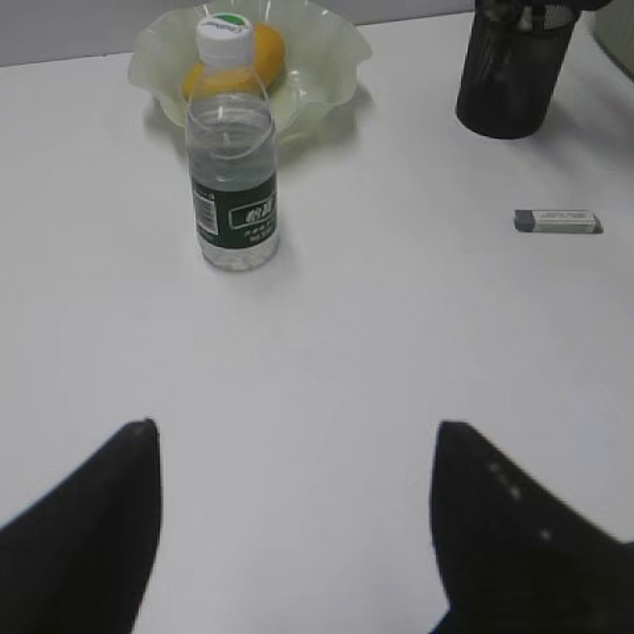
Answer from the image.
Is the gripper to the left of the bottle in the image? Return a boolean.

false

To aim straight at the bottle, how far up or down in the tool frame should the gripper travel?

Nudge it 0.9cm up.

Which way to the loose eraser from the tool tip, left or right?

Looks like right.

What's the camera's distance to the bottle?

It's 40.3cm away.

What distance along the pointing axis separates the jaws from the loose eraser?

About 38.0cm.

